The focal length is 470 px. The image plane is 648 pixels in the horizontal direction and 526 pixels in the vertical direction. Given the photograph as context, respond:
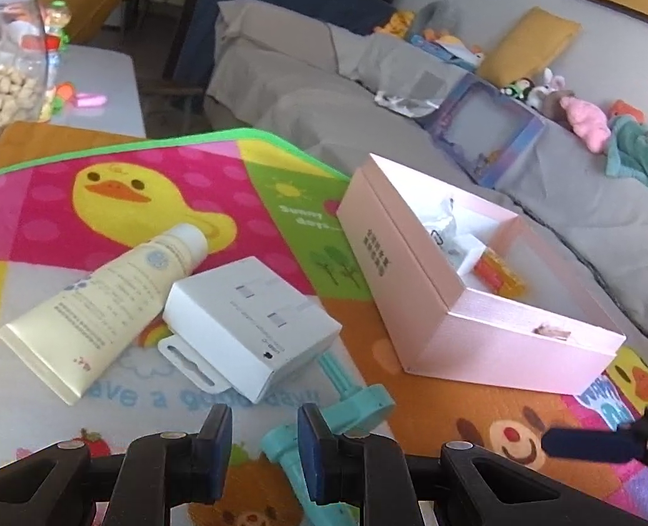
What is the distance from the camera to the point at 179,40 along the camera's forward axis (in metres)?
2.054

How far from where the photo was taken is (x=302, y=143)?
3.743 feet

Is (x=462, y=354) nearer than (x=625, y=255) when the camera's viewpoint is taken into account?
Yes

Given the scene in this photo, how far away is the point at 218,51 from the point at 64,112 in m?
1.443

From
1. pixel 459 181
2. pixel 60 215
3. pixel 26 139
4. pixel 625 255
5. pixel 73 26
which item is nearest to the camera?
pixel 60 215

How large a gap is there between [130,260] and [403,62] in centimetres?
186.2

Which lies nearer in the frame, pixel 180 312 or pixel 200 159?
pixel 180 312

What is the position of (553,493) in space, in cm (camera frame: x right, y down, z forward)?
(4.4, 4.0, 7.1)

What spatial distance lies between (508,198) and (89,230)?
1191 millimetres

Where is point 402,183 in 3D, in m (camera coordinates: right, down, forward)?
(0.073, -0.072, 0.422)

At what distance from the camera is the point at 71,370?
0.551ft

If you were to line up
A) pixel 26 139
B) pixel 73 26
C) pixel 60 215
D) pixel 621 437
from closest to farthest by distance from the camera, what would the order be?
pixel 621 437 → pixel 60 215 → pixel 26 139 → pixel 73 26

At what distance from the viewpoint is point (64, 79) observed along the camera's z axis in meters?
0.855

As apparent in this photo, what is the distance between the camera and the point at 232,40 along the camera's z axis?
1.843 m

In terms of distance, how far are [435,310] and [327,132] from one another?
0.922m

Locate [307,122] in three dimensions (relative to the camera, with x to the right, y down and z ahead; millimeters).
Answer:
(-35, -361, 1163)

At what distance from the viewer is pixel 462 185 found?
1176 mm

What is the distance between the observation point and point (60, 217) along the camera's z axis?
0.846ft

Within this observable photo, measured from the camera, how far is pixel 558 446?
215mm

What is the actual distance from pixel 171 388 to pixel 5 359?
7.7 centimetres

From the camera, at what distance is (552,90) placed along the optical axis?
1307 mm

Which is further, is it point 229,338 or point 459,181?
point 459,181

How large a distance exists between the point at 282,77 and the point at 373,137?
45.9cm
